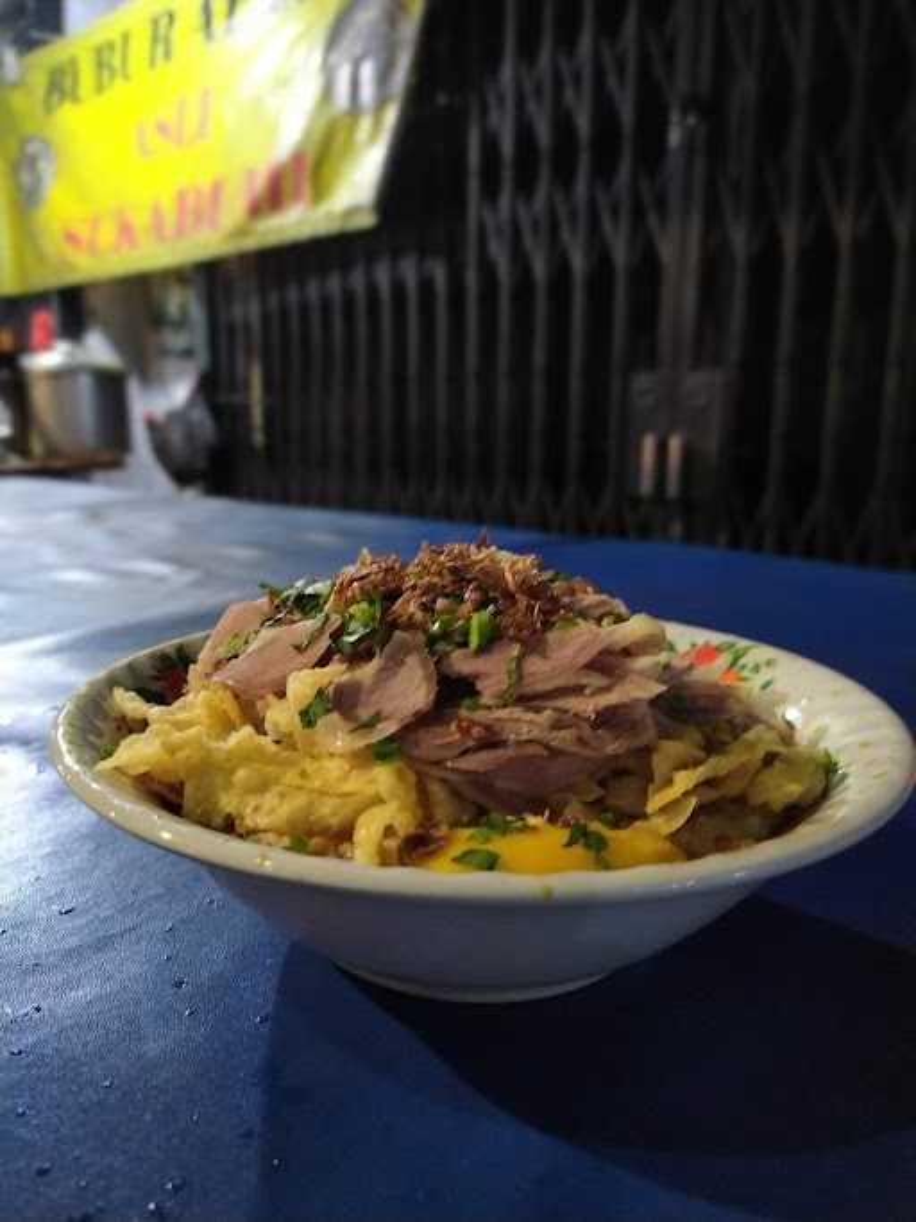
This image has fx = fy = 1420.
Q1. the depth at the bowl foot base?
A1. about 32.0 cm

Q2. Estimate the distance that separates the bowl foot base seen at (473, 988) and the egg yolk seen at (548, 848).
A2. about 3.9 cm

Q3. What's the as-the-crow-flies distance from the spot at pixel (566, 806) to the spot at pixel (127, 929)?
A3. about 12.6 cm

